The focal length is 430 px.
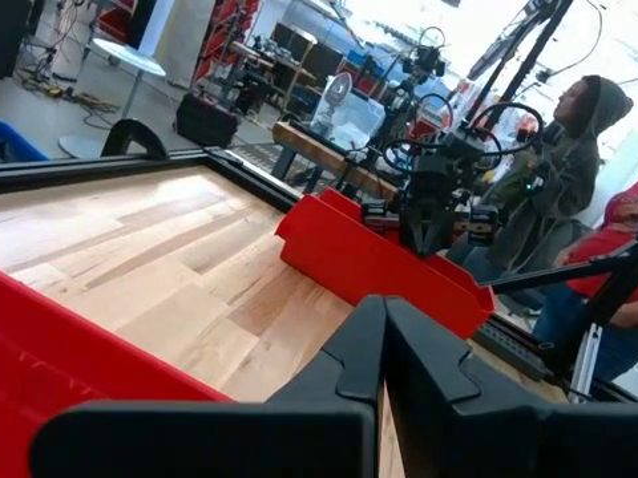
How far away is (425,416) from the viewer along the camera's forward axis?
6.7 cm

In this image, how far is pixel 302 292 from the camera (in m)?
0.544

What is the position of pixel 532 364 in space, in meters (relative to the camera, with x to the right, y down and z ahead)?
(0.345, 0.203, 0.670)

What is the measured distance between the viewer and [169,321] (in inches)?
14.98

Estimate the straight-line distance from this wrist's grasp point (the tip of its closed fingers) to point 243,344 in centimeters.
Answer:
31.4

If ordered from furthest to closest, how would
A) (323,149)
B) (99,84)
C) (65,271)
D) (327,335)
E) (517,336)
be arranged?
(99,84) → (323,149) → (517,336) → (327,335) → (65,271)

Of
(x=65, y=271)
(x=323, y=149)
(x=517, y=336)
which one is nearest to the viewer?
(x=65, y=271)

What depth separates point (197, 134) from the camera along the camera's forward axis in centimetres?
408.1

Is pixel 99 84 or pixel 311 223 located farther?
pixel 99 84

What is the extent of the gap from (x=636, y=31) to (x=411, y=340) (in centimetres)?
576.5

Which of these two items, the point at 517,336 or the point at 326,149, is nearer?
the point at 517,336

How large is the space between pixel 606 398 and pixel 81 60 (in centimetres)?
497.9

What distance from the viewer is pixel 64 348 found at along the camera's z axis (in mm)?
202

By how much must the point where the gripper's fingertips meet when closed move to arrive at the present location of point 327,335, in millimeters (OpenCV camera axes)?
(-7, 89, 378)

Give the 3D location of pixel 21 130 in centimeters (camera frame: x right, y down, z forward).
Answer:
(-177.8, -65.0, 269.2)

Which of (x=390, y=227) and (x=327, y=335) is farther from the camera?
(x=390, y=227)

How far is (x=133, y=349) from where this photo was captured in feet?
0.660

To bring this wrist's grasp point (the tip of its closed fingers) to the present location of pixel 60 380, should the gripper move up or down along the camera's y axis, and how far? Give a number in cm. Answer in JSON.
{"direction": "down", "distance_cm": 4.5}

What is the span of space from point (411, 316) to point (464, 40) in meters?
5.619

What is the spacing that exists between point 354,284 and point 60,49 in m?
4.825

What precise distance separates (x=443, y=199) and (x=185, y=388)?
1.477ft

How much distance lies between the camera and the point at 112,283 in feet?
1.279

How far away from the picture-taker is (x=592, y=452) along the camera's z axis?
34 millimetres

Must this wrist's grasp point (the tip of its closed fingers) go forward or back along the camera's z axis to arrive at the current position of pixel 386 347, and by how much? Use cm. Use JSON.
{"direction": "back", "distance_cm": 2.6}

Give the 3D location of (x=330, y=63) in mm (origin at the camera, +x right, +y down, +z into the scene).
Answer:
(141, -2083, 5098)

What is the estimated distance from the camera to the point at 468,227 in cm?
57.2

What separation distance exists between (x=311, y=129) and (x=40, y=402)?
1942 mm
